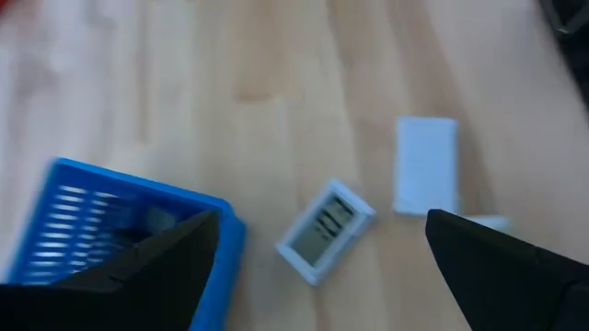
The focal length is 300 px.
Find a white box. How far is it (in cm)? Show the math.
Position in the image: (425, 165)
Endpoints: (395, 166), (457, 166)
Span in pixels = 457 - 395 = 62 px
True span ≈ 3.6 cm
Distance = focal length * true span / span in pixels = 300 * 3.6 / 62 = 17.4 cm
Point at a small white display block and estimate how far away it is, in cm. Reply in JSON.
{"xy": [324, 229], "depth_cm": 19.3}
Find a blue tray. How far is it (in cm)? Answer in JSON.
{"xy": [83, 211], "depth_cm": 23.2}
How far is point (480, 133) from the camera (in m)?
0.191
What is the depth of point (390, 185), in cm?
20.0
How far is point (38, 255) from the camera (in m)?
0.210
